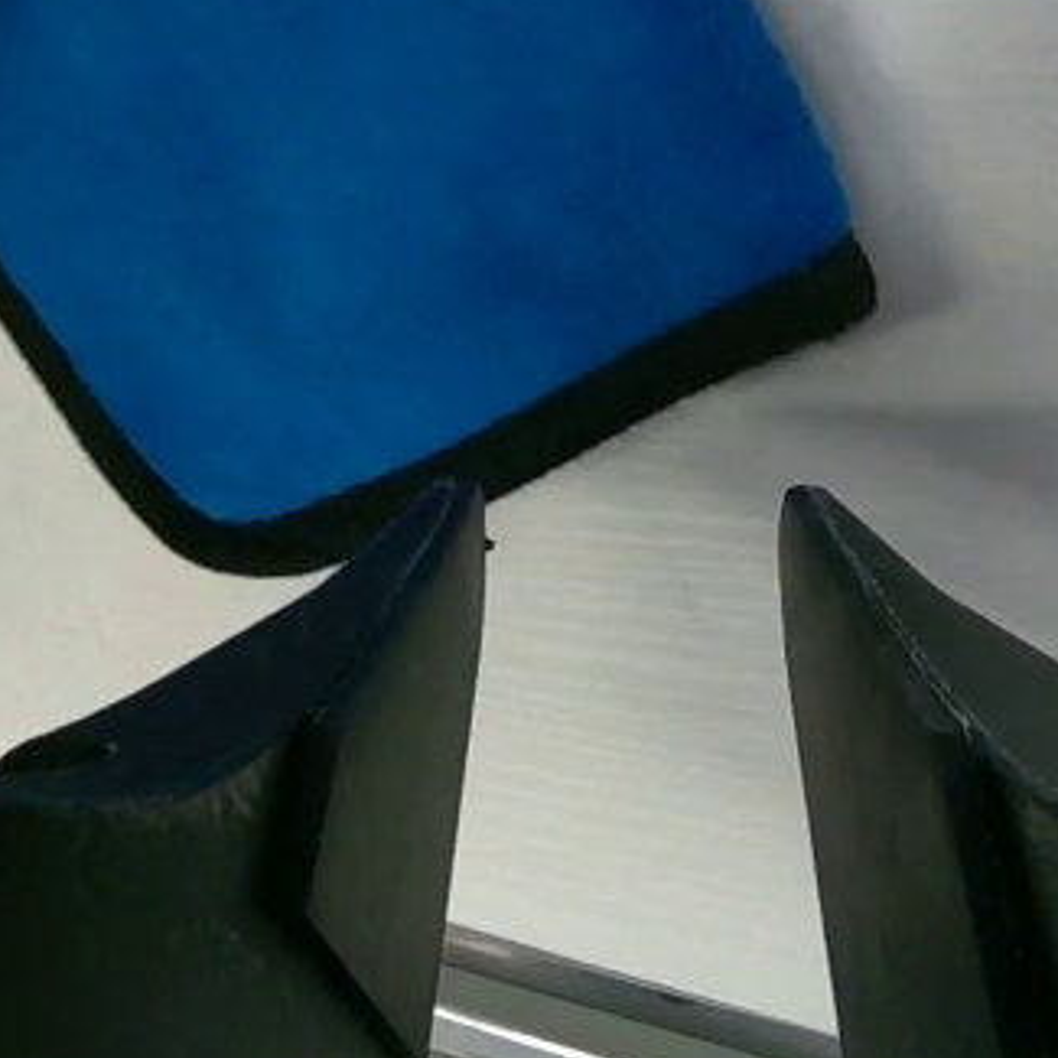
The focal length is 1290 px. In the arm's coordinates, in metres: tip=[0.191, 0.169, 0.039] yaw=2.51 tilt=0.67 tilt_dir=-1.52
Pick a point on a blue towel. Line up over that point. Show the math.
Blue towel: pixel (343, 102)
Going straight down, the gripper lands at: (727, 427)
Offset right in the picture ≈ -0.053 m
Offset up in the picture ≈ 0.042 m
Picture right, in the arm's axes = (cos(yaw), sin(yaw)) = (cos(2.51), sin(2.51)) = (-0.807, 0.590)
Picture up, in the arm's axes = (-sin(yaw), cos(yaw)) = (-0.590, -0.807)
Move = offset right × picture right + offset up × picture up = -0.053 × (-0.807, 0.590) + 0.042 × (-0.590, -0.807) = (0.018, -0.065) m
New position = tip + move = (0.191, 0.169) + (0.018, -0.065) = (0.209, 0.104) m
Length of the move = √(0.018² + (-0.065)²) = 0.067 m
Lined up before moving (within 0.02 m)? 0.067 ≥ 0.02, so no
